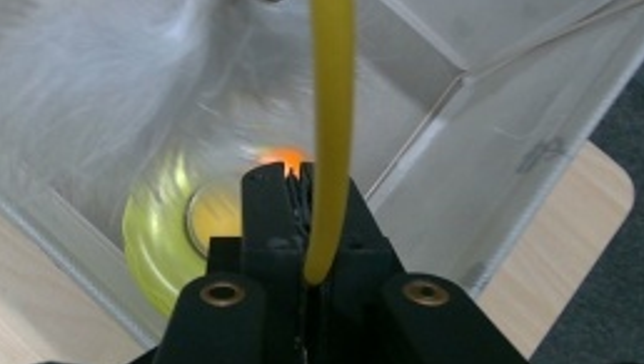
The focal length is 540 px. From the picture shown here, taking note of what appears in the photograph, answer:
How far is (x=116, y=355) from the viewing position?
0.349 meters

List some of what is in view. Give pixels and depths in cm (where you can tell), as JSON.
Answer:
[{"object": "white feather", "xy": [88, 63], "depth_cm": 36.1}, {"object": "yellow wand", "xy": [330, 63]}]

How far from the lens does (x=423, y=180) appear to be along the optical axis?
1.157 ft

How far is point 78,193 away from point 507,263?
31.0 centimetres

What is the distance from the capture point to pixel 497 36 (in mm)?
371

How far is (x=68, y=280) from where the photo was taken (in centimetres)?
34.7

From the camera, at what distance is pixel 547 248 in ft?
1.398

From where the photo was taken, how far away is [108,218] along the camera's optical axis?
13.81 inches

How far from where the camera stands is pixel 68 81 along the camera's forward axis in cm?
35.6

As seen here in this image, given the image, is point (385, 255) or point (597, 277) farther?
point (597, 277)

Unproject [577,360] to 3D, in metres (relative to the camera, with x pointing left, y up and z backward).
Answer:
(-0.489, -0.346, -1.135)

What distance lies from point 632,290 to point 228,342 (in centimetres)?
128.0

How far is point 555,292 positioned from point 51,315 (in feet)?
1.175

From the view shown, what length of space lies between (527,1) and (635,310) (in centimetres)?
103.3

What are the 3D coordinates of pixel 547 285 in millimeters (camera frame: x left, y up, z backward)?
(-162, -75, -423)

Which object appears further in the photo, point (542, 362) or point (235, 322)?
point (542, 362)

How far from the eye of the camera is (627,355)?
3.795 feet

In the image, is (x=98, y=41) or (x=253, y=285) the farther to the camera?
(x=98, y=41)
